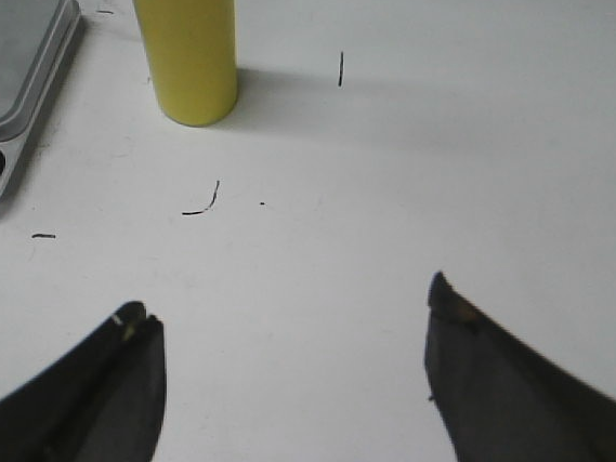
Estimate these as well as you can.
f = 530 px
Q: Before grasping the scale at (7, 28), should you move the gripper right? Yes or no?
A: No.
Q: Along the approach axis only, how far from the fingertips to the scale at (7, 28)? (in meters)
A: Roughly 0.317 m.
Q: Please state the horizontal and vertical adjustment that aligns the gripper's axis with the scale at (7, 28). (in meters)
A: Left 0.209 m / up 0.043 m.
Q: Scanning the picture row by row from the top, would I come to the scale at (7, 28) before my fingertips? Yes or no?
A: Yes.
